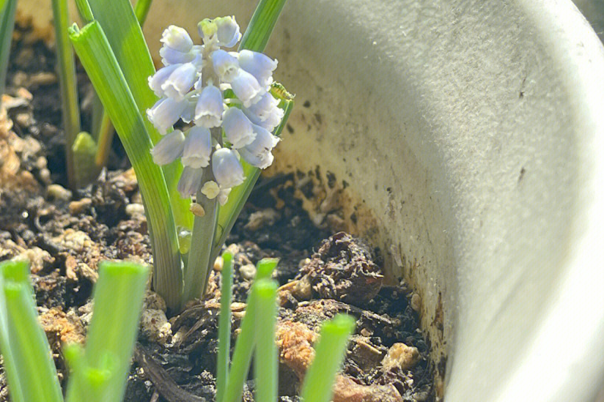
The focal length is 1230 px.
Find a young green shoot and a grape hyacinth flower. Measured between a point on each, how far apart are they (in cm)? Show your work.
Young green shoot: at (136, 151), depth ≈ 25.6 cm
Grape hyacinth flower: at (212, 107), depth ≈ 23.4 cm
Difference across the image ≈ 1.8 cm
Depth difference = 25.6 - 23.4 = 2.2 cm
Straight-line distance = √(difference across the image² + depth difference²) = √(1.8² + 2.2²) = 2.8 cm
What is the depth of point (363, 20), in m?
0.297
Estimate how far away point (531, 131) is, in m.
0.234
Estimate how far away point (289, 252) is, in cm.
31.9
